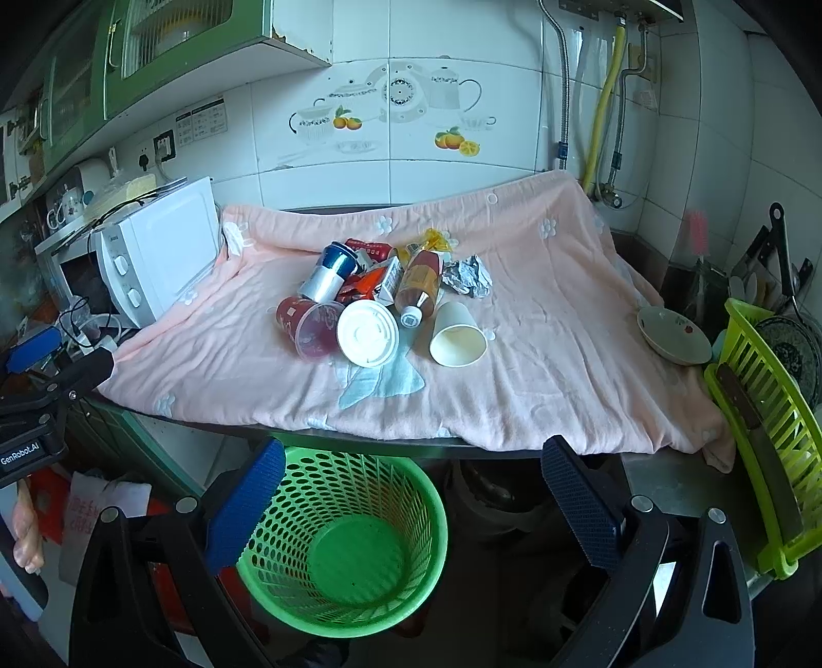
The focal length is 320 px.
Give three numbers, x, y, z, in cm: the position of the bottle relative to the camera, with axes x right, y down, z forward.
=> 0.8, -7.6, 48.5
